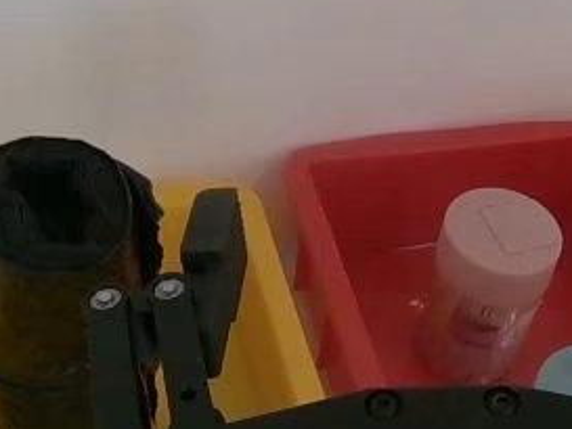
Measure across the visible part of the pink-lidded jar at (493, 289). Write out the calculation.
Real size ≈ 4.5 cm
Edge pixels: (437, 273), (540, 303)
Size in pixels = √((540 − 437)² + (303 − 273)²) = 107 px
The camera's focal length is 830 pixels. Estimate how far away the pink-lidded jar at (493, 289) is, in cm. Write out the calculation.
Depth = focal length × real size ÷ size in pixels = 830 × 4.5 ÷ 107 = 34.9 cm
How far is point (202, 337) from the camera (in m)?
0.149
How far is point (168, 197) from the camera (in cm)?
35.6
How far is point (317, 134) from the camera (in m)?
0.385
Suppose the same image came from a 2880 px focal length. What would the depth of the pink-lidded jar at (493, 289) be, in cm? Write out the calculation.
Depth = focal length × real size ÷ size in pixels = 2880 × 4.5 ÷ 107 = 121.1 cm
